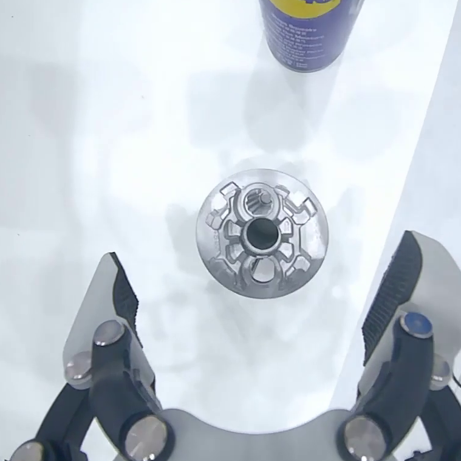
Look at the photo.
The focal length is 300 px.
What would you say the width of the round metal hub @ [263, 234] is? Round it. 6 cm
From the camera, how far is the round metal hub @ [263, 234]? Round it. 13 cm
